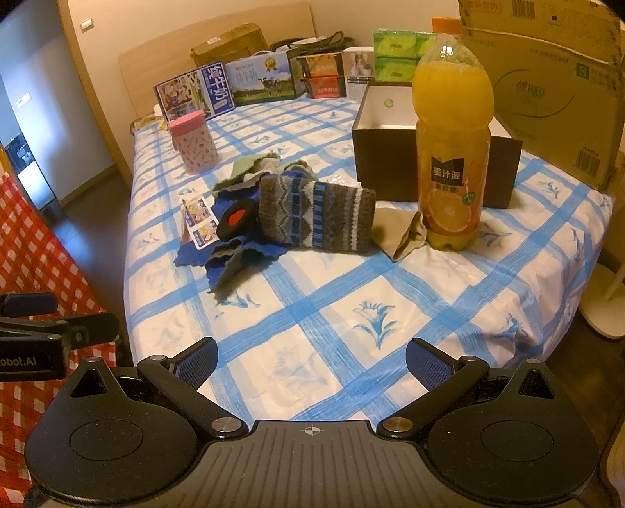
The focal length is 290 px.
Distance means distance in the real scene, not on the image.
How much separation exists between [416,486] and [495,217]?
43.6 cm

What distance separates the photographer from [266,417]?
23.8 centimetres

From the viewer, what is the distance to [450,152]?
0.834ft

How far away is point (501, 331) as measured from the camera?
24.5cm

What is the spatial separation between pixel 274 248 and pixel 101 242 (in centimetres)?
179.1

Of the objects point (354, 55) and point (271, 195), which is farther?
point (354, 55)

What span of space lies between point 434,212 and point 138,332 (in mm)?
399

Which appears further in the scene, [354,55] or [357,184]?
[354,55]

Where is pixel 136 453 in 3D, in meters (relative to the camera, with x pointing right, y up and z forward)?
(-0.034, -0.036, 0.041)

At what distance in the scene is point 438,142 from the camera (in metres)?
0.257

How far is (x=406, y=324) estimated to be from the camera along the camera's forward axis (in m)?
0.281

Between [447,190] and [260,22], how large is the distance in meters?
1.968

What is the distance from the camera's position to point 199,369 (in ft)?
0.352

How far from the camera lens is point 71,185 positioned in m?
2.203

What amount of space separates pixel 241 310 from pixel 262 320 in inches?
1.31

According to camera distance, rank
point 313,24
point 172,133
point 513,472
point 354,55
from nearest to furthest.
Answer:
point 513,472
point 172,133
point 354,55
point 313,24

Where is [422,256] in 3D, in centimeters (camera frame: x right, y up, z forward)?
(13.3, 1.5, 33.4)

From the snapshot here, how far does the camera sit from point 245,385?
0.866ft

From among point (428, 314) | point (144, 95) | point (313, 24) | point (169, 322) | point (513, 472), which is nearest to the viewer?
point (513, 472)

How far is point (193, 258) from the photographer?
0.406m

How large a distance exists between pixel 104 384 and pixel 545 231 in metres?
0.490

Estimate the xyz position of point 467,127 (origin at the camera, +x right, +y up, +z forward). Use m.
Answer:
(0.151, 0.138, 0.229)

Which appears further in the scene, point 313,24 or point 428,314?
point 313,24
